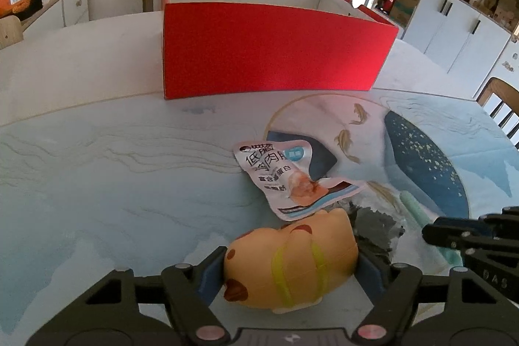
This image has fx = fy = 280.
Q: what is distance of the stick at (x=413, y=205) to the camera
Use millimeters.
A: roughly 252 millimeters
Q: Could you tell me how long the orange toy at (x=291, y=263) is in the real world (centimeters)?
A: roughly 6.7 centimeters
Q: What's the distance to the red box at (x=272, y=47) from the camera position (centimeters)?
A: roughly 26.0 centimeters
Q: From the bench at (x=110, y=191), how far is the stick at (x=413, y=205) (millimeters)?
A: roughly 272 millimeters
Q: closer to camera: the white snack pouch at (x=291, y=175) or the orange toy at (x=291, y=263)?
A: the orange toy
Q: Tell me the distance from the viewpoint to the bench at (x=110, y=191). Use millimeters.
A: roughly 185 millimeters
